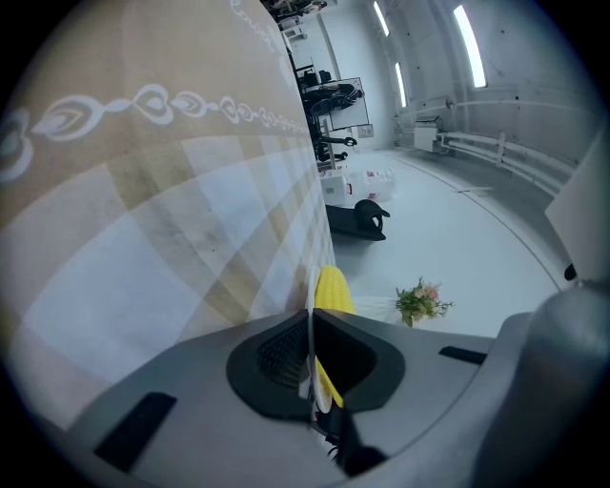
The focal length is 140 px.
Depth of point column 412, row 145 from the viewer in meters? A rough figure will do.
Somewhere near 3.07 m.
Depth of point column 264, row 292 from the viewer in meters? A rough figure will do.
Somewhere near 0.09 m.
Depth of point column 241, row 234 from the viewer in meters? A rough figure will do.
Somewhere near 0.08 m.
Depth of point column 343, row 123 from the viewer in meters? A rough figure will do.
Somewhere near 2.82 m.
